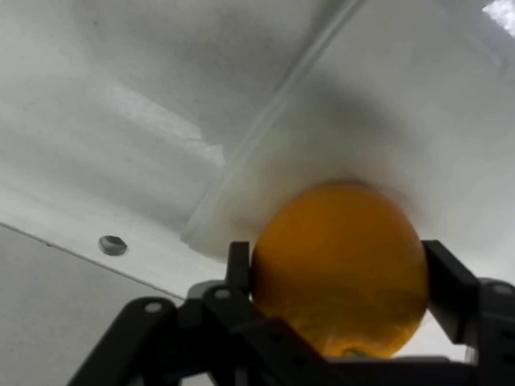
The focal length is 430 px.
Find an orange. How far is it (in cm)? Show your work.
Pixel: (338, 259)
Edge pixels: (272, 219), (419, 322)
Apparent size = √((419 - 272)² + (322 - 219)²) = 179 px
Actual size ≈ 6.0 cm
Distance = focal length · actual size / apparent size = 430 · 6.0 / 179 = 14.4 cm
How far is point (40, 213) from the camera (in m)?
0.18
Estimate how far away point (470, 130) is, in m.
0.15
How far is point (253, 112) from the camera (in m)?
0.15
